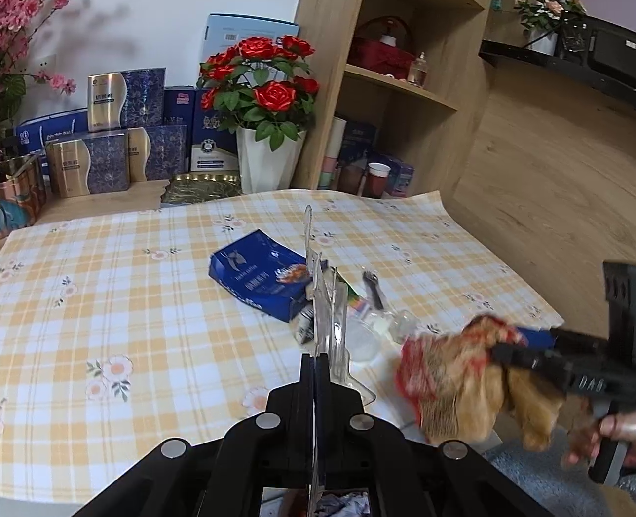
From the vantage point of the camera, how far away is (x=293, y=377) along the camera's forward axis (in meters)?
0.33

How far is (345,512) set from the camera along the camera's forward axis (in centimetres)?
44.3

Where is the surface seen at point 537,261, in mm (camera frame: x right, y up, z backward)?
(627, 6, -704)

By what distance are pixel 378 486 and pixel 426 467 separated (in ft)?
0.06

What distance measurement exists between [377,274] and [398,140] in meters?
0.69

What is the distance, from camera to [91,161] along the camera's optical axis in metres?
0.60

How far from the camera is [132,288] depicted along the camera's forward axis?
38.2cm

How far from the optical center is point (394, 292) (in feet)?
1.67

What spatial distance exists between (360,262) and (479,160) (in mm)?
638

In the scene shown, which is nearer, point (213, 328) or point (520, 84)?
point (213, 328)

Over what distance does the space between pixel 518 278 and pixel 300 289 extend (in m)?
0.64

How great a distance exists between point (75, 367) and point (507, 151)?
1100mm

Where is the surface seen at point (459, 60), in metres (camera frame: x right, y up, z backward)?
(0.435, 0.621, -0.721)

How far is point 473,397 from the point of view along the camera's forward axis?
19.2cm

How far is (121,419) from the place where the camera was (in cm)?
22.8

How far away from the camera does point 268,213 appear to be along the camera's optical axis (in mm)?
651

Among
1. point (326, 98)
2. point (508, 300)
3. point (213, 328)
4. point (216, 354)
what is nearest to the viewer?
point (216, 354)

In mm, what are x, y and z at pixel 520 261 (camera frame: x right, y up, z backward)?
(600, 4, -756)

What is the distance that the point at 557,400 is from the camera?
15.4cm

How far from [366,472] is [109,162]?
847 millimetres

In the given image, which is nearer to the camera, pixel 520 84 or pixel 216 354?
pixel 216 354

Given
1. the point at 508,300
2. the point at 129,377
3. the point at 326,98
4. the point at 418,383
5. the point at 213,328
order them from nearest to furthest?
the point at 418,383 → the point at 129,377 → the point at 213,328 → the point at 508,300 → the point at 326,98

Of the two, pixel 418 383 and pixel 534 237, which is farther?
pixel 534 237
